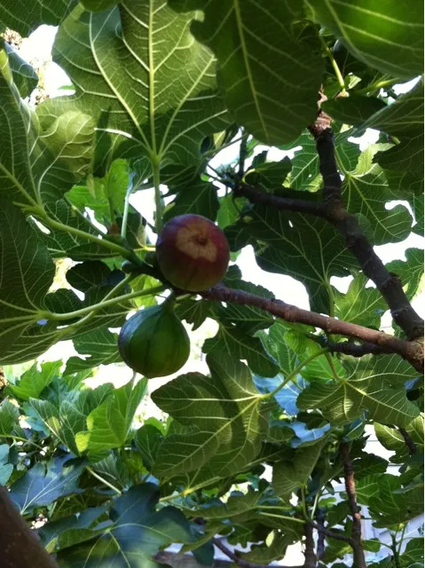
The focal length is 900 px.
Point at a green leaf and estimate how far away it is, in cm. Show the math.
Location: (211, 420)
Edge pixels: (169, 477), (241, 363)
Apparent size = √((241 - 169)² + (477 - 363)²) = 135 px
Physical size ≈ 9.7 cm
Distance = focal length × physical size / apparent size = 900 × 9.7 / 135 = 64.7 cm
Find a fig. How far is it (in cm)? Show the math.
Location: (192, 253)
Edge pixels: (177, 216), (207, 289)
Apparent size = √((207 - 177)² + (289 - 216)²) = 79 px
Physical size ≈ 4.6 cm
Distance = focal length × physical size / apparent size = 900 × 4.6 / 79 = 52.4 cm
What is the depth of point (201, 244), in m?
0.519
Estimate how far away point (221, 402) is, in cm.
63.9
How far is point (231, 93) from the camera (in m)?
0.447
